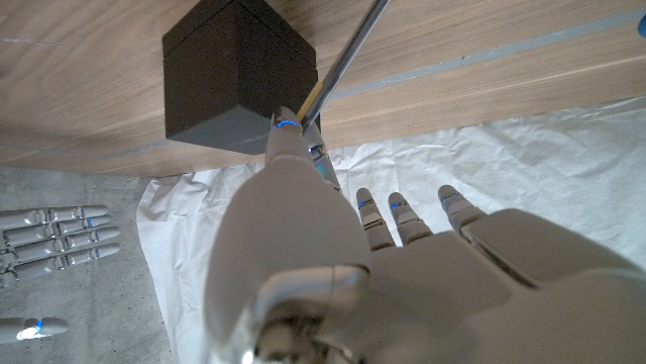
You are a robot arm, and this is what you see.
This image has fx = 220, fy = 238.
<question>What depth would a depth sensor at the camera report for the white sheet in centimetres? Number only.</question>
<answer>38.3</answer>
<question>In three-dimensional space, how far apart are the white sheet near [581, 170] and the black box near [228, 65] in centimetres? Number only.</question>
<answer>55.8</answer>
